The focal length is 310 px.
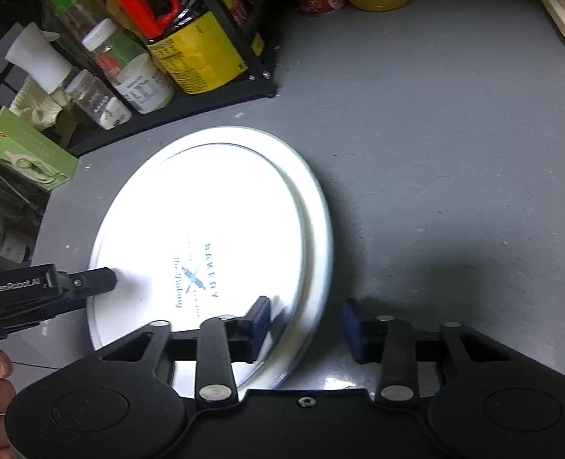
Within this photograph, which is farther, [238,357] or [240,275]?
[240,275]

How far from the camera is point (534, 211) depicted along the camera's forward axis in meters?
0.152

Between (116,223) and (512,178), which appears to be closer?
(512,178)

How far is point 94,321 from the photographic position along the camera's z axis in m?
0.179

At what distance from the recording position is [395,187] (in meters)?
0.197

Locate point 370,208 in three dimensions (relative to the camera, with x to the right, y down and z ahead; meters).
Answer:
(0.058, -0.014, 0.199)

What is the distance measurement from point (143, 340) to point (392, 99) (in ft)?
0.785

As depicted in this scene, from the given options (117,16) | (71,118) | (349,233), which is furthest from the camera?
(71,118)

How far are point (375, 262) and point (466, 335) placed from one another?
110mm

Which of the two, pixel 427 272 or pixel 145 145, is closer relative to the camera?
pixel 427 272

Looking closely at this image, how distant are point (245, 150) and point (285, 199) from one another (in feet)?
0.138

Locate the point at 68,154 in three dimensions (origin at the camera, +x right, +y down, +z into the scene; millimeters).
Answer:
(-335, -116, 385)

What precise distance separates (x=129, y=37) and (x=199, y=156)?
20.6 centimetres

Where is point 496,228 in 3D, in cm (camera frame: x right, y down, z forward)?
(13.4, -0.1, 16.0)

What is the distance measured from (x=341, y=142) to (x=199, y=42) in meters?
0.150

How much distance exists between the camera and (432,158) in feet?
0.636

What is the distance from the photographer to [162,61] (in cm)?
24.6

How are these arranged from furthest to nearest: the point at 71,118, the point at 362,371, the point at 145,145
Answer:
1. the point at 71,118
2. the point at 145,145
3. the point at 362,371

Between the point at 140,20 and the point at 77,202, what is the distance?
0.267 meters

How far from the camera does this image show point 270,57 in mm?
294

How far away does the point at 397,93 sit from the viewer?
0.740 feet

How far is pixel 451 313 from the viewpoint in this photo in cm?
15.4

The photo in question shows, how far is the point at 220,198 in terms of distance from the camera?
7.32 inches
